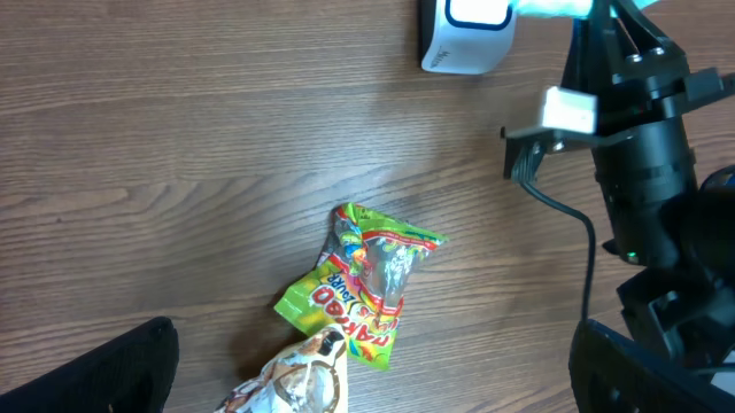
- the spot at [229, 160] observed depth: 39.0 centimeters
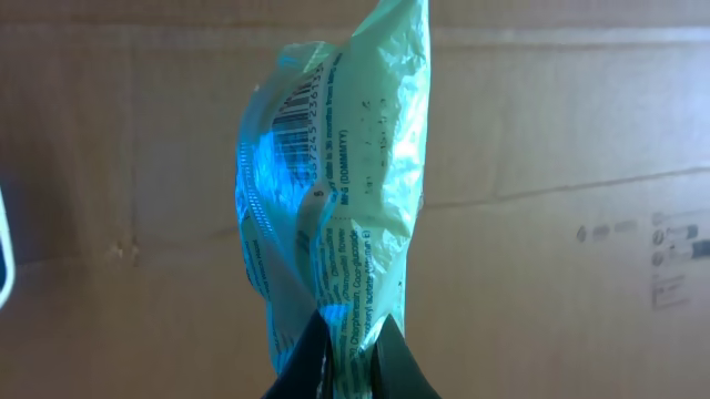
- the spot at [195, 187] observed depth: 25.0 centimeters
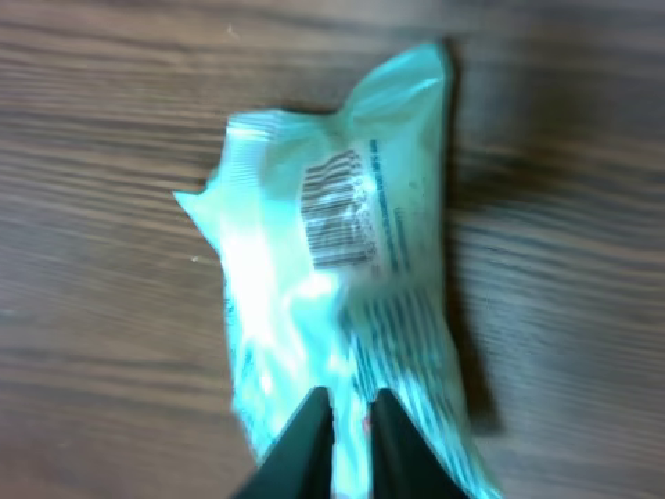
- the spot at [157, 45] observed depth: 12.6 centimeters
